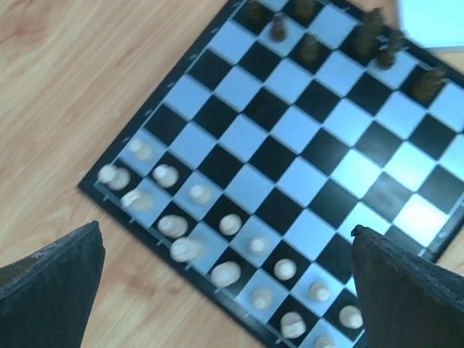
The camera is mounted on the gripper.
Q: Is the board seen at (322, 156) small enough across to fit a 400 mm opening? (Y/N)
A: Y
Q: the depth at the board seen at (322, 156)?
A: ~370 mm
